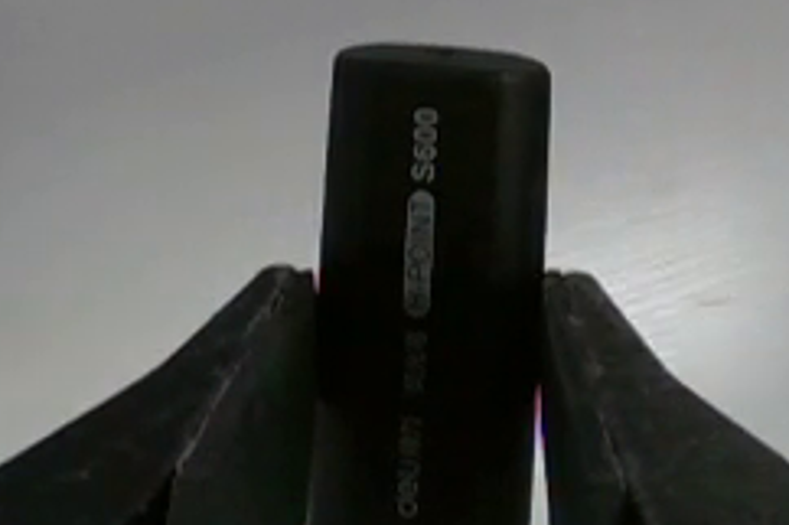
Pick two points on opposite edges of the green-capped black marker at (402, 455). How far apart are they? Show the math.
Real size ≈ 1.6 cm
Opposite edges: (313, 451), (531, 463)
Size in pixels = √((531 - 313)² + (463 - 451)²) = 218 px
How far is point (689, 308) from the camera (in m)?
0.505
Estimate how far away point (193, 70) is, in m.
0.504
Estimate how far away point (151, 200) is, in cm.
47.7
